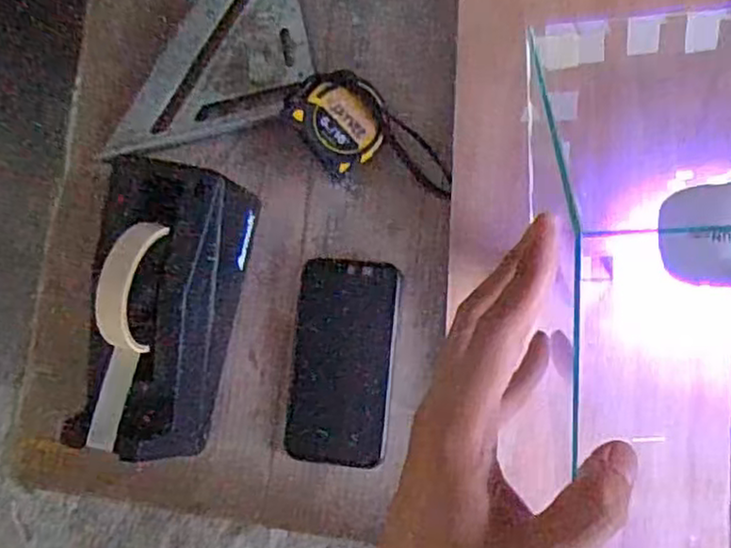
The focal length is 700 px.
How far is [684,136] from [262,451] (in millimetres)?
386

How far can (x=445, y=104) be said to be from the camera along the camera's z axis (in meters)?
0.524

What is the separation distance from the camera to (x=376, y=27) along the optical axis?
546 mm

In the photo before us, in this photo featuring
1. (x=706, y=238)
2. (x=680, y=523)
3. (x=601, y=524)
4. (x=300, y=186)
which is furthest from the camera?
(x=300, y=186)

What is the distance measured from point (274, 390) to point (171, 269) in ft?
0.430

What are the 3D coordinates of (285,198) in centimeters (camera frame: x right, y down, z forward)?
(-6.1, -5.9, 55.3)

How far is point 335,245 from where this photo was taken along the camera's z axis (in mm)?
548

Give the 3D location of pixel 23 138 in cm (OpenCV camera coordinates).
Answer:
(-22.8, -9.0, 48.7)

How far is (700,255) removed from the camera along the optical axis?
40.6 cm

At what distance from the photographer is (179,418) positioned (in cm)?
49.4

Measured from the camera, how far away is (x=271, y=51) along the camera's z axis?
559 millimetres

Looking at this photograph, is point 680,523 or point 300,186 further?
point 300,186

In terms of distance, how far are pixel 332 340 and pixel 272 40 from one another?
240mm

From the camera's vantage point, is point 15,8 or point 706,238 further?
point 15,8

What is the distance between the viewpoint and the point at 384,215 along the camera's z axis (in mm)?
529

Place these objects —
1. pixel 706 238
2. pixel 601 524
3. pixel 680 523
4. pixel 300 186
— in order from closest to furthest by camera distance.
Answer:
pixel 601 524 → pixel 706 238 → pixel 680 523 → pixel 300 186

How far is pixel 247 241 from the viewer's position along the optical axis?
54.0 centimetres

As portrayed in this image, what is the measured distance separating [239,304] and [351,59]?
20.9 cm

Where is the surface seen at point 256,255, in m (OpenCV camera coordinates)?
(-0.084, -0.014, 0.553)

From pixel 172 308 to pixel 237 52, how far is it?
0.704 ft

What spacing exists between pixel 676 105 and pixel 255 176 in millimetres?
312

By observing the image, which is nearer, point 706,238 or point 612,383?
point 706,238

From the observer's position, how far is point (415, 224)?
1.718ft
